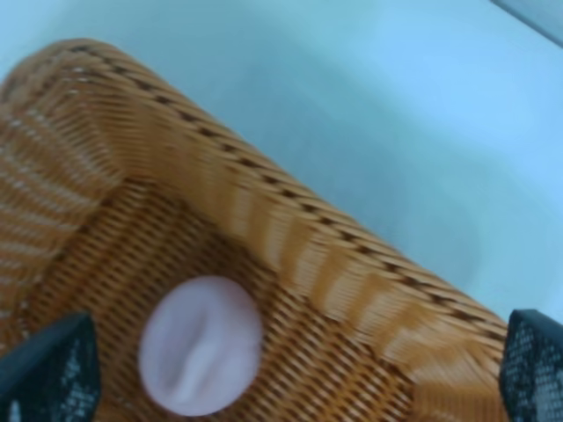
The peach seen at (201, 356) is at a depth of 273 millimeters.
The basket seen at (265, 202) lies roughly 132 millimeters from the fingertips.
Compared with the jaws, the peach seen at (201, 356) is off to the left.
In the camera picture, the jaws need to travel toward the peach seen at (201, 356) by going down.
